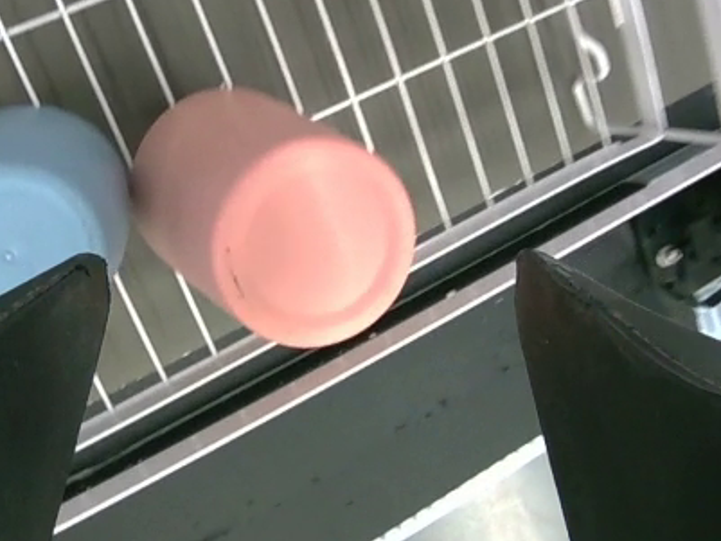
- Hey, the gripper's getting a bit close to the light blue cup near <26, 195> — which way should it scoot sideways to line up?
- left
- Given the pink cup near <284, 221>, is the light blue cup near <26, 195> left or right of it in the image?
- left
